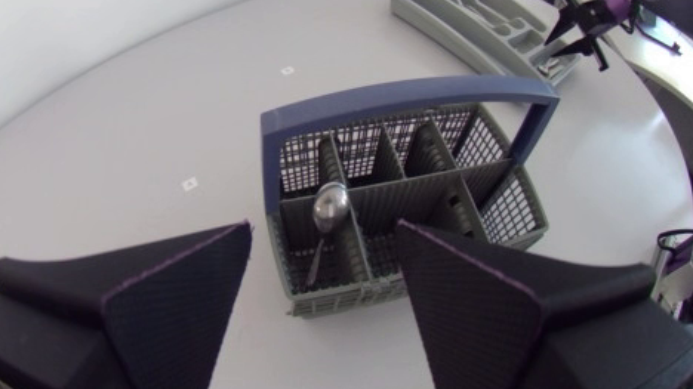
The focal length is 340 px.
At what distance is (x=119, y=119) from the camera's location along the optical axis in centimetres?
42.3

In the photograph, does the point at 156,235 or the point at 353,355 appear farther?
the point at 156,235

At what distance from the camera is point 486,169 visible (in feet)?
0.926

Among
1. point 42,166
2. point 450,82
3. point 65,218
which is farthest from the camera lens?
point 42,166

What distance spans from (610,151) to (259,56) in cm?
63.7

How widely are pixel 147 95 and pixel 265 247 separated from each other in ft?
1.076

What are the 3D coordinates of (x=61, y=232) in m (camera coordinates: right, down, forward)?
(-0.372, 0.065, 0.325)

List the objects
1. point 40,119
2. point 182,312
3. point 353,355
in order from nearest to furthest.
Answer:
point 182,312
point 353,355
point 40,119

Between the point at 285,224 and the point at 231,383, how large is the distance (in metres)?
0.172

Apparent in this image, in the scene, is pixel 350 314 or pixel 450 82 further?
pixel 350 314

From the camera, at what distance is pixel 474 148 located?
1.110 ft

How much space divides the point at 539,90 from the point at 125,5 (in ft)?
2.152

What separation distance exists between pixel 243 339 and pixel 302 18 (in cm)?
54.8

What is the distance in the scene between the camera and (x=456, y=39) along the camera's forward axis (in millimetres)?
497

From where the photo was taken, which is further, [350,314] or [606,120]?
[606,120]

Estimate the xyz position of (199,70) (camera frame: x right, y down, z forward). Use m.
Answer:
(-0.240, -0.200, 0.483)

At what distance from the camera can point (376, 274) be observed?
1.109 feet

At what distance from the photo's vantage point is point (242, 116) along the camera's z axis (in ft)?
1.439

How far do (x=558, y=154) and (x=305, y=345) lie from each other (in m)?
0.440

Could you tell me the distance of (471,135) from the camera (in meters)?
0.335

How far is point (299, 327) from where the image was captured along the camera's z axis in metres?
0.312

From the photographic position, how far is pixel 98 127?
1.353 feet

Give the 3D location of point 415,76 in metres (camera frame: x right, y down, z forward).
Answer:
(0.112, -0.186, 0.503)
